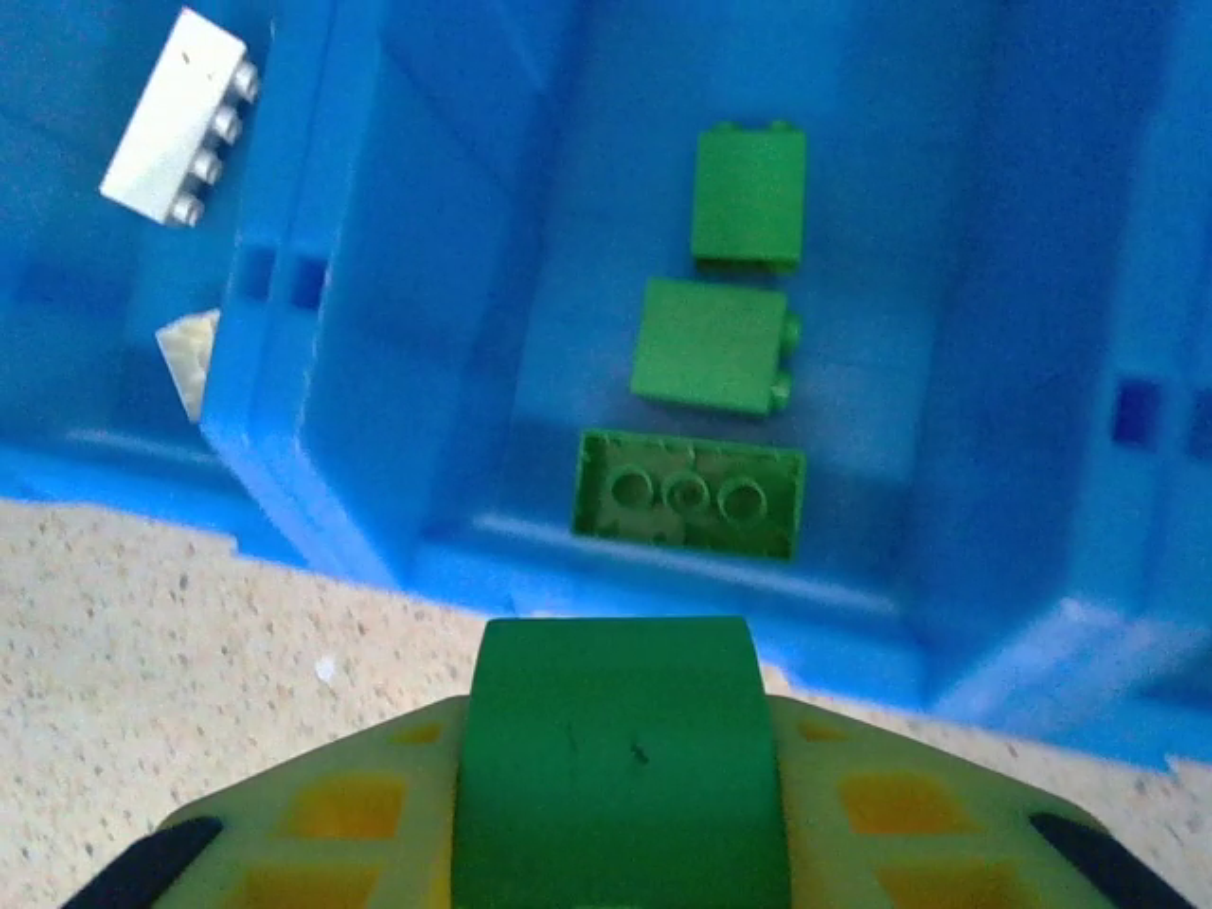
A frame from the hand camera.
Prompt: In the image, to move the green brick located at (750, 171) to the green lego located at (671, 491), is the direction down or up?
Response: down

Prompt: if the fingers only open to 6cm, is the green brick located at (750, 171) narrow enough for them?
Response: yes

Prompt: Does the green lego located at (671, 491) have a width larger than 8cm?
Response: no

